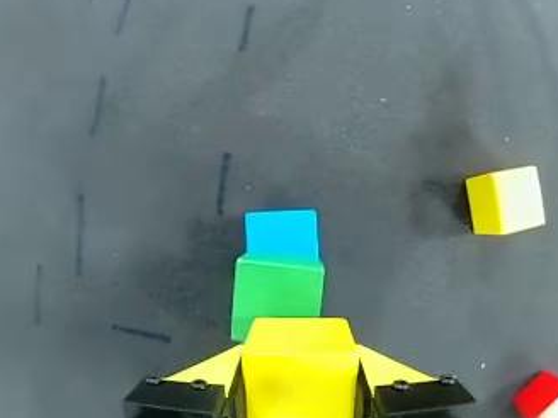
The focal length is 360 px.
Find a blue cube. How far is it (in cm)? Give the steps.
Position in the image: (276, 233)
Opposite edges: (245, 234), (317, 234)
Size in pixels = 317 - 245 = 72 px
Physical size ≈ 3.1 cm
Depth = focal length · physical size / size in pixels = 360 · 3.1 / 72 = 15.5 cm
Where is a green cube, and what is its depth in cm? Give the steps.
Position in the image: (273, 288)
Opposite edges: (233, 297), (321, 303)
Size in pixels = √((321 - 233)² + (303 - 297)²) = 88 px
Physical size ≈ 3.1 cm
Depth = focal length · physical size / size in pixels = 360 · 3.1 / 88 = 12.7 cm
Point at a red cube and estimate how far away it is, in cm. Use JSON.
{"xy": [545, 403], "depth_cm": 15.2}
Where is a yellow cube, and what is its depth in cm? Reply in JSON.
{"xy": [504, 197], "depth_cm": 15.1}
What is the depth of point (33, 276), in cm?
17.8
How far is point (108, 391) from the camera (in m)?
0.18
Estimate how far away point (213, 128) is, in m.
0.18
